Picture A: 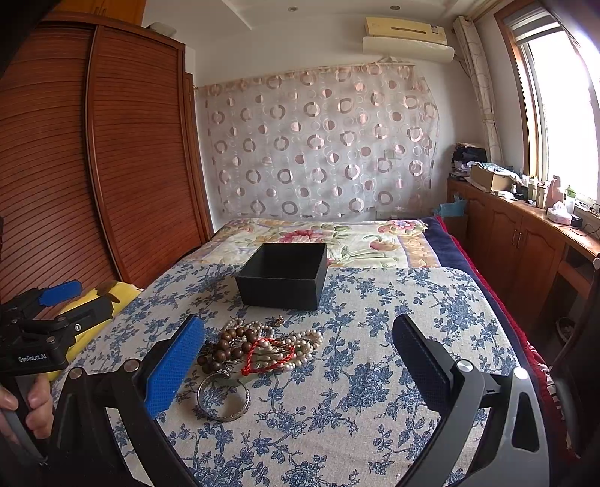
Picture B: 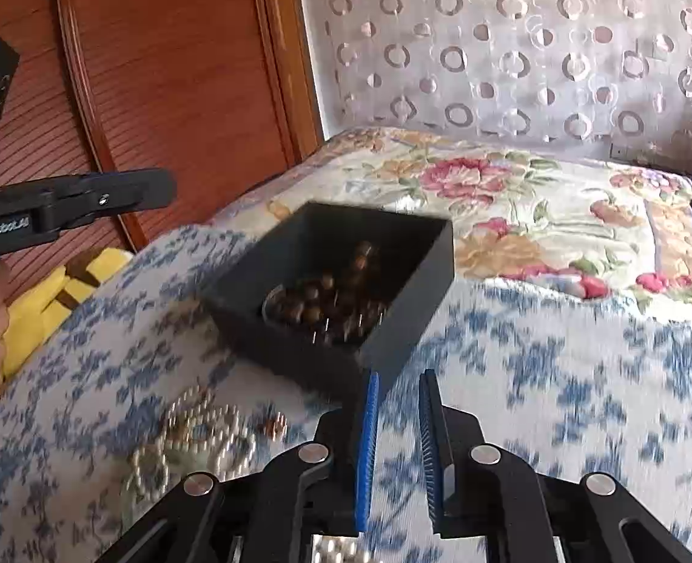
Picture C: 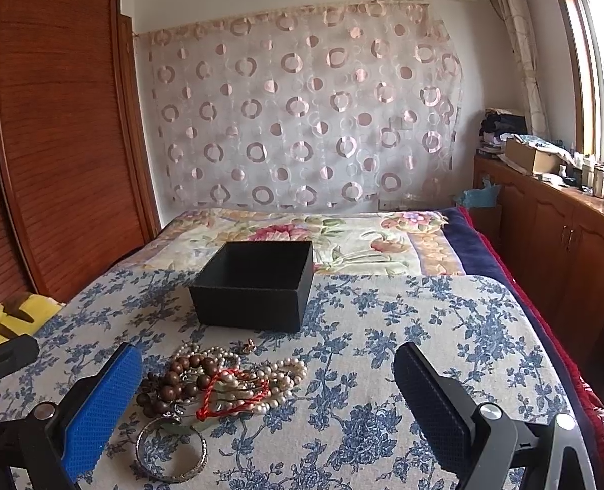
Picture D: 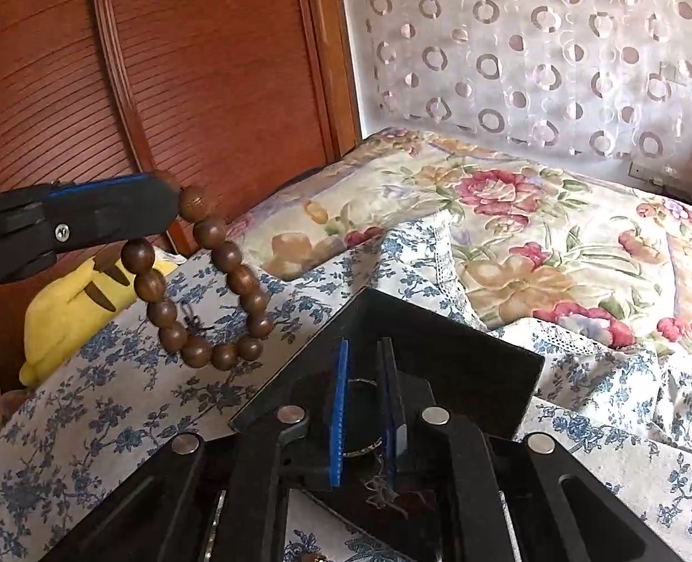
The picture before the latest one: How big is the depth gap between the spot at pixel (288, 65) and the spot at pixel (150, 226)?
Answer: 0.42 m.
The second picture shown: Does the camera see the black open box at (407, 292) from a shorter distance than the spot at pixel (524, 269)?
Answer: Yes.
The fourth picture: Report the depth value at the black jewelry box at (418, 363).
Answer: 0.22 m.
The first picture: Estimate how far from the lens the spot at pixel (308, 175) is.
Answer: 2.09 m.
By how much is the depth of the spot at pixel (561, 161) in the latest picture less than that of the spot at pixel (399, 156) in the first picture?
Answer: 0.32 m.
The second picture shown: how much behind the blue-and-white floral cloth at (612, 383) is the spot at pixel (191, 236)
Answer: 0.26 m.
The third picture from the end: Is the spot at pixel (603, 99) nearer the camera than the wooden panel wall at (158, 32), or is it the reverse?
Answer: The wooden panel wall at (158, 32).
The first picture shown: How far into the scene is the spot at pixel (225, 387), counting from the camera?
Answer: 0.23 m.
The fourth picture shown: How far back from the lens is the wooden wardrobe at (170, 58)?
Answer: 0.65 m.
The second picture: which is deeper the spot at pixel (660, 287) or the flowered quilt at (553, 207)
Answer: The flowered quilt at (553, 207).
